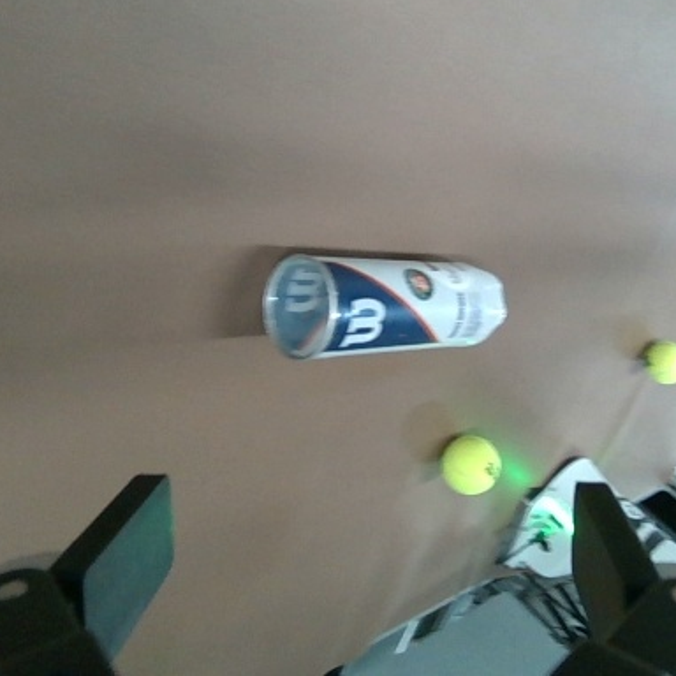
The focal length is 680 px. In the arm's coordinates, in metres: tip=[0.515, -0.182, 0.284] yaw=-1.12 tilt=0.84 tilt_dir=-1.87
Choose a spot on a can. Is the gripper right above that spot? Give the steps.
Can: pixel (326, 305)
Spot straight below the gripper: (34, 135)
Offset right in the image ~ 0.133 m
Offset up in the image ~ -0.159 m
Image right, in the arm's axes = (cos(yaw), sin(yaw)) = (cos(-1.12), sin(-1.12)) = (0.436, -0.900)
Image up, in the arm's axes = (-sin(yaw), cos(yaw)) = (0.900, 0.436)
Move = offset right * image right + offset up * image up = 0.133 * (0.436, -0.900) + (-0.159) * (0.900, 0.436) = (-0.085, -0.189) m
New position = tip + move = (0.515, -0.182) + (-0.085, -0.189) = (0.430, -0.371) m
Length of the move = sqrt((-0.085)**2 + (-0.189)**2) = 0.207 m
Lined up (within 0.02 m)? 0.207 >= 0.02, so no
